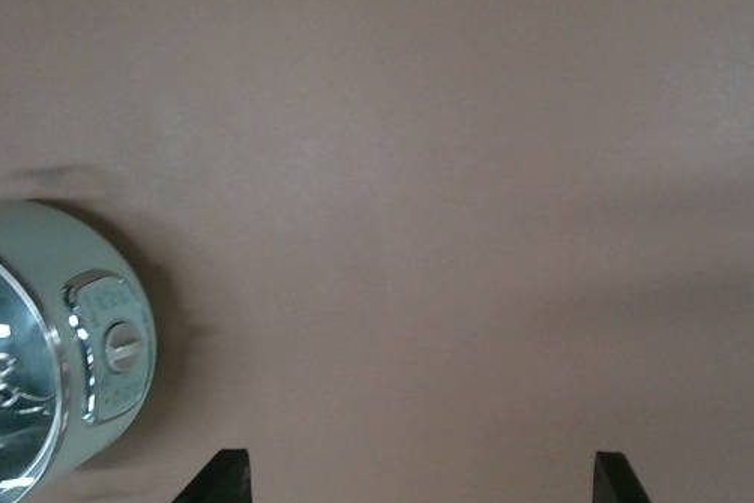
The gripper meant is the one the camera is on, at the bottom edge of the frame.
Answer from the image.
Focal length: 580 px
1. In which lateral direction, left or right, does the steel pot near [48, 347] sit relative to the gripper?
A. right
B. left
B. left
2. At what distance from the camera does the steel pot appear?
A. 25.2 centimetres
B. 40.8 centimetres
B. 40.8 centimetres
